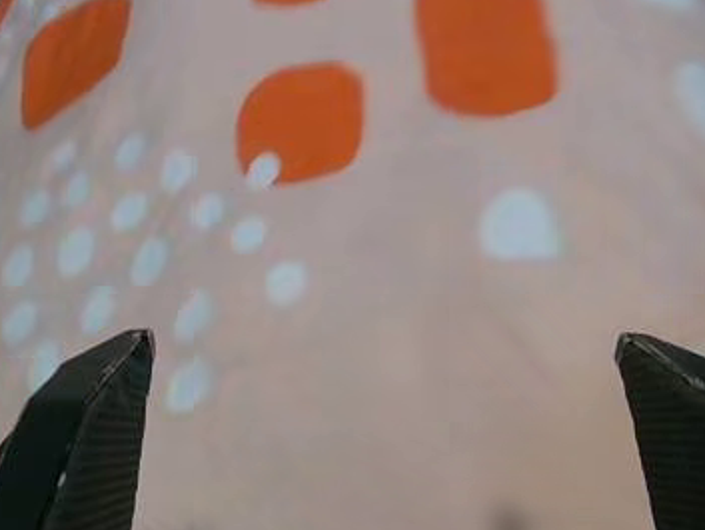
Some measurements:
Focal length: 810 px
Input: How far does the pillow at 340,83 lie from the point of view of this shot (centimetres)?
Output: Approximately 23.9 cm
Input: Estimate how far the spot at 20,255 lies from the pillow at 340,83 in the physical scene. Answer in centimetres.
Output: Approximately 10.7 cm
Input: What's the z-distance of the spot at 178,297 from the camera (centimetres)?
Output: Approximately 21.1 cm
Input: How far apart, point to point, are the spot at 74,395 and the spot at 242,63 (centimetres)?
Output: Approximately 17.8 cm
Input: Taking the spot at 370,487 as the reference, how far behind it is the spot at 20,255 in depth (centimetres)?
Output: Approximately 4.9 cm
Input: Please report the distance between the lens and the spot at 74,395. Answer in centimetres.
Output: Approximately 8.8 cm
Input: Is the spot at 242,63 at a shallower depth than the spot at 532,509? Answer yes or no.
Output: No
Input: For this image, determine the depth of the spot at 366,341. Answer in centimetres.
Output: Approximately 19.8 cm
